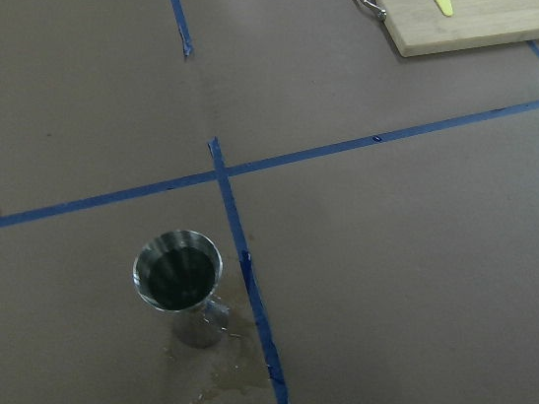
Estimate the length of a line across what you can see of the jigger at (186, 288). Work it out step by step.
Physical span ≈ 4.3 cm
Opposite edges: (161, 311), (220, 258)
Span in pixels = √((220 - 161)² + (311 - 258)²) = 79 px
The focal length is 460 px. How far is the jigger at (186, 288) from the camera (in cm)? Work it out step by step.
Depth = focal length × physical span / span in pixels = 460 × 4.3 / 79 = 25.0 cm
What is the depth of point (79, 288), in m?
0.358
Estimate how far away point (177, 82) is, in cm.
47.1
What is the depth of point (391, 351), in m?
0.357
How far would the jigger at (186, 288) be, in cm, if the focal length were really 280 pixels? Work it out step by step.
Depth = focal length × physical span / span in pixels = 280 × 4.3 / 79 = 15.2 cm
